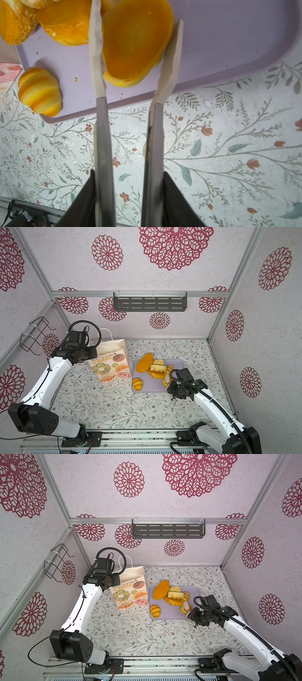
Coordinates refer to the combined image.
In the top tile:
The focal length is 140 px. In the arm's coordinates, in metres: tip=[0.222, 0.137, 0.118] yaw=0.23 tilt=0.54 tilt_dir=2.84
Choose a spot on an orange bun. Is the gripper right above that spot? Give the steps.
Orange bun: pixel (138, 45)
Spot straight below the gripper: (129, 179)
Offset right in the picture ≈ -0.018 m (measured in the arm's xy plane; from this camera angle, the point appears right of the landing spot)
Offset up in the picture ≈ 0.090 m
Picture right, in the arm's axes = (cos(yaw), sin(yaw)) = (cos(0.23), sin(0.23)) = (0.974, 0.228)
Picture up, in the arm's axes = (-sin(yaw), cos(yaw)) = (-0.228, 0.974)
Move = offset right * picture right + offset up * picture up = -0.018 * (0.974, 0.228) + 0.090 * (-0.228, 0.974) = (-0.038, 0.084) m
New position = tip + move = (0.222, 0.137) + (-0.038, 0.084) = (0.184, 0.221) m
Distance to move = sqrt((-0.038)^2 + 0.084^2) = 0.092 m
Lined up (within 0.02 m)? 0.092 >= 0.02, so no
